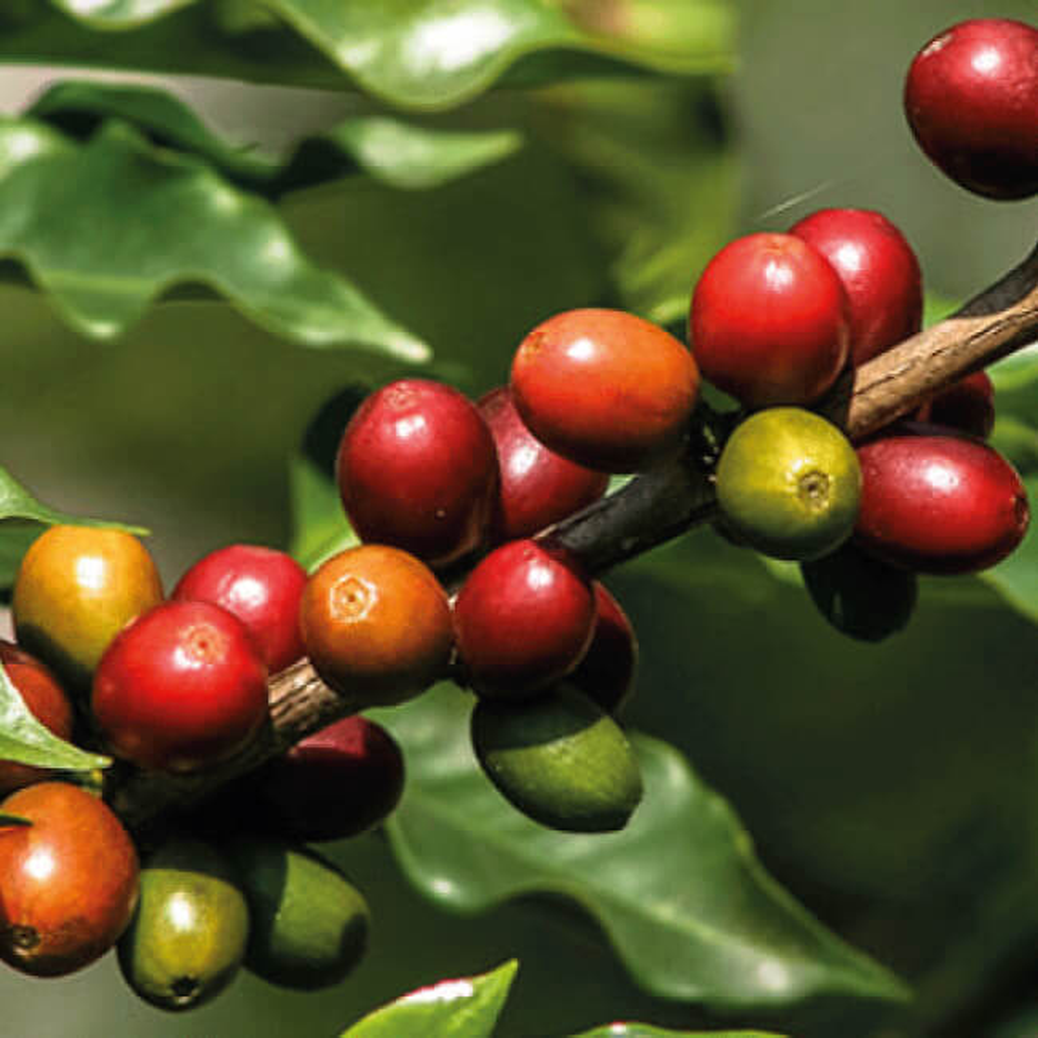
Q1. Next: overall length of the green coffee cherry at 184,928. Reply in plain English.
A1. About 0.014 m.

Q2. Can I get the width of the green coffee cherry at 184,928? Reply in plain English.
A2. It's about 0.010 m across.

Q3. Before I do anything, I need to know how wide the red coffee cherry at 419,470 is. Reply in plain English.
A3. Close to 0.013 m.

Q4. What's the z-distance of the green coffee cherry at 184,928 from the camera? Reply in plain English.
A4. I'd estimate 0.257 m.

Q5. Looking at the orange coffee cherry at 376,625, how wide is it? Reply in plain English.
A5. I'd say 0.013 m.

